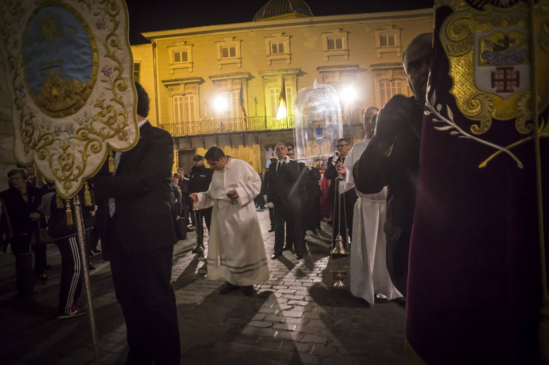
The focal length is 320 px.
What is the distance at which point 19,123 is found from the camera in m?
2.31

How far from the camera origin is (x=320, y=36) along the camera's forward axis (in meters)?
24.7

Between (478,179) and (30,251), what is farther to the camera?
(30,251)

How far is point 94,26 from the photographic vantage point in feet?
6.83

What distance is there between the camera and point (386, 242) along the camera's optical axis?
1756 mm

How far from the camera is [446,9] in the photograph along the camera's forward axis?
3.80 ft

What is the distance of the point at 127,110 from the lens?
2.08m

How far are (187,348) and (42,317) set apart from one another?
93.9 inches

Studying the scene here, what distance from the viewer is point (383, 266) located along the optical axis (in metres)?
4.06

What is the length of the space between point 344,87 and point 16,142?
24582 millimetres

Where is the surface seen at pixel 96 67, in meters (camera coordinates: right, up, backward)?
(-1.16, 0.75, -2.10)

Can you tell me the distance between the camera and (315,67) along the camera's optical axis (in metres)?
24.8

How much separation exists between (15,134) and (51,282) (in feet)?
14.7

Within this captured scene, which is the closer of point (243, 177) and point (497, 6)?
point (497, 6)

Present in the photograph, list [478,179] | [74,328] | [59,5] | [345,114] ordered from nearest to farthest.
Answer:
1. [478,179]
2. [59,5]
3. [74,328]
4. [345,114]

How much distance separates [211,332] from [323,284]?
1995 millimetres

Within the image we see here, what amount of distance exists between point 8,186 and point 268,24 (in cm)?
2177

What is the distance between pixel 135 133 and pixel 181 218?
0.95 metres

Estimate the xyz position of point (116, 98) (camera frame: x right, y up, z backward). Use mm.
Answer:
(-1022, 543, -2094)

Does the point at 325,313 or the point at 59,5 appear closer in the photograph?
the point at 59,5

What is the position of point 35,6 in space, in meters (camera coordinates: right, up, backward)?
(-1.59, 1.17, -2.14)

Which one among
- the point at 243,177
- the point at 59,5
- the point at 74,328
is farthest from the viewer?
the point at 243,177

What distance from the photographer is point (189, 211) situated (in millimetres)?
10867
